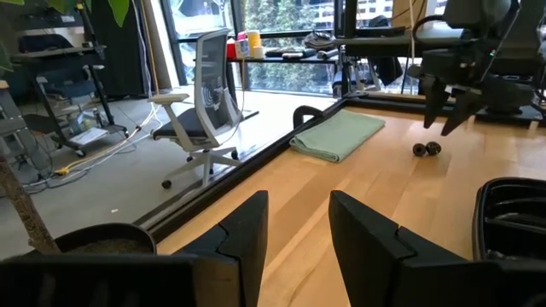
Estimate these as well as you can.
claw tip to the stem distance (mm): 185
